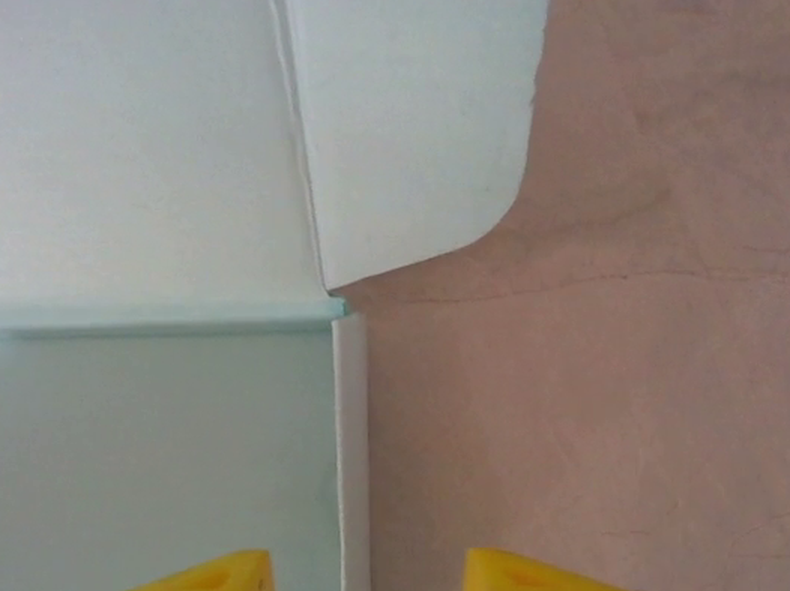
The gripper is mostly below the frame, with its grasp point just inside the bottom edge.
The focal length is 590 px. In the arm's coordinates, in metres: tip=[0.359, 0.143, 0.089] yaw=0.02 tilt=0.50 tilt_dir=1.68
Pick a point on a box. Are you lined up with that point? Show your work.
Box: at (140, 183)
Where the gripper would land: (380, 491)
Error right in the picture ≈ -0.069 m
Error up in the picture ≈ 0.091 m
Picture right, in the arm's axes = (cos(yaw), sin(yaw)) = (cos(0.02), sin(0.02)) = (1.000, 0.020)
Picture up, in the arm's axes = (-sin(yaw), cos(yaw)) = (-0.020, 1.000)
Move = error right * picture right + error up * picture up = -0.069 * (1.000, 0.020) + 0.091 * (-0.020, 1.000) = (-0.071, 0.090) m
Goal = tip + move = (0.359, 0.143) + (-0.071, 0.090) = (0.288, 0.233) m
Distance to move = sqrt((-0.071)^2 + 0.090^2) = 0.115 m
Lined up (within 0.02 m)? 0.115 >= 0.02, so no
